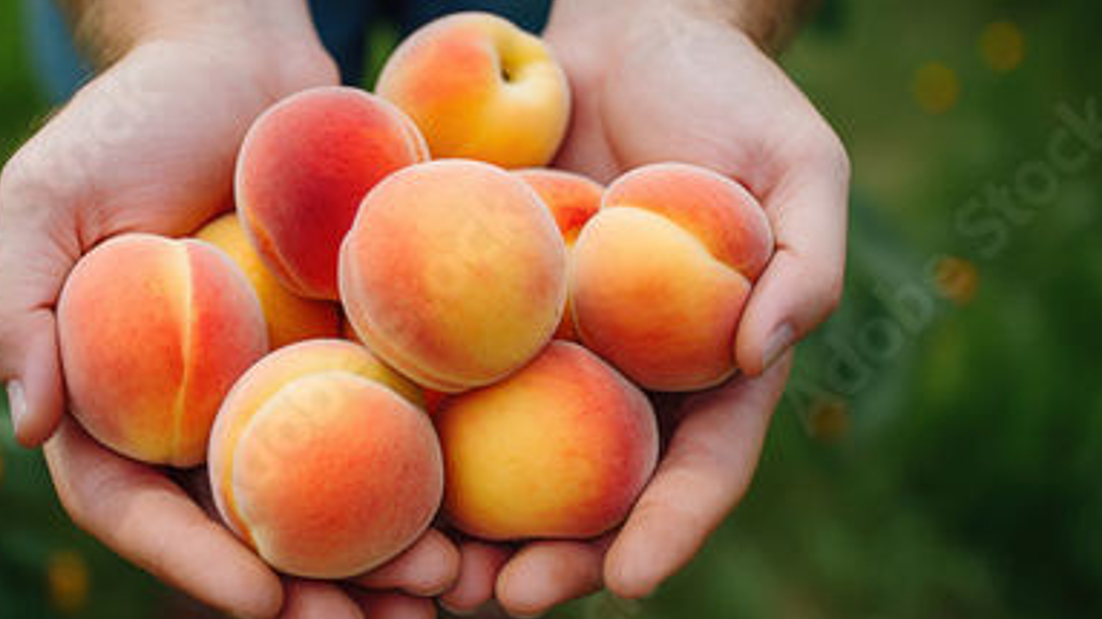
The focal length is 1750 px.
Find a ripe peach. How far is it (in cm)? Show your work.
Position in the image: (326, 462)
Edges: (269, 355), (381, 562)
Apparent span = √((381 − 269)² + (562 − 355)²) = 235 px
Actual span ≈ 5.7 cm
Distance from the camera = focal length × actual span / apparent span = 1750 × 5.7 / 235 = 42.4 cm
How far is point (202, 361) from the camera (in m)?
0.443
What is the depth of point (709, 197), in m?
0.455
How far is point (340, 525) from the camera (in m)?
0.419
